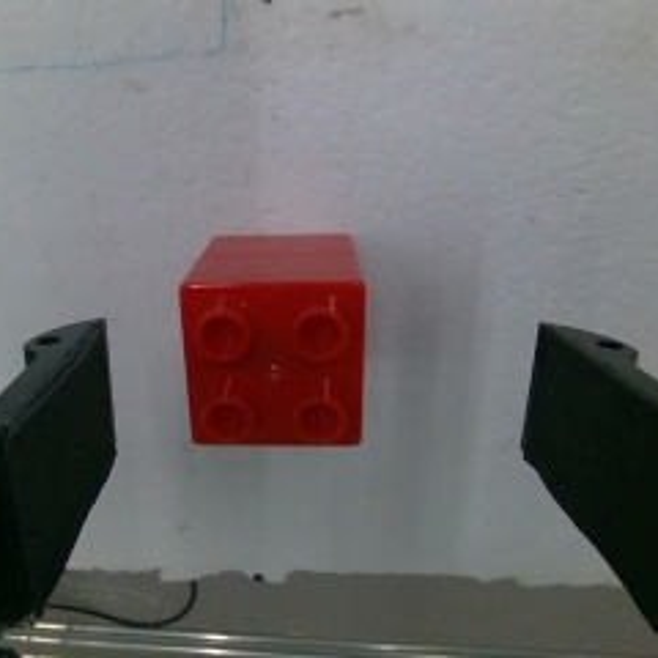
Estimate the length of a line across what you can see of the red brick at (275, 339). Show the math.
True size: about 3.0 cm
Endpoints: (185, 339), (363, 339)
Size in the image = 363 - 185 = 178 px
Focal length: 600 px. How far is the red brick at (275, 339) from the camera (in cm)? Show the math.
Depth = focal length * true size / size in the image = 600 * 3.0 / 178 = 10.1 cm
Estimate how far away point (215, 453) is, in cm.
15.8
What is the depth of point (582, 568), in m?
0.16
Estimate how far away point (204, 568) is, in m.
0.17
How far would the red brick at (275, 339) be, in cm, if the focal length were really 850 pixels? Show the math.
Depth = focal length * true size / size in the image = 850 * 3.0 / 178 = 14.3 cm
